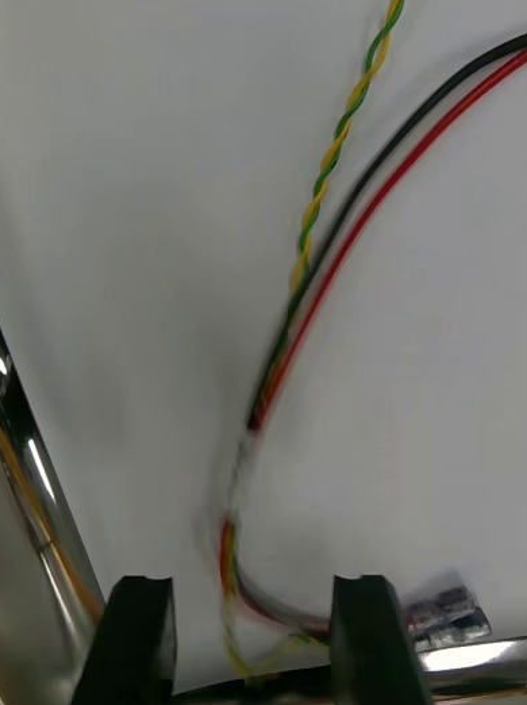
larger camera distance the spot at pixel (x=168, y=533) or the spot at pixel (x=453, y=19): the spot at pixel (x=168, y=533)
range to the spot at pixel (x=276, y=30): 3.6 inches
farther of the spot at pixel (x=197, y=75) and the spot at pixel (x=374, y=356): the spot at pixel (x=374, y=356)
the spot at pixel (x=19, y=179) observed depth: 3.9 inches
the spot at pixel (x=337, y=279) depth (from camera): 4.3 inches
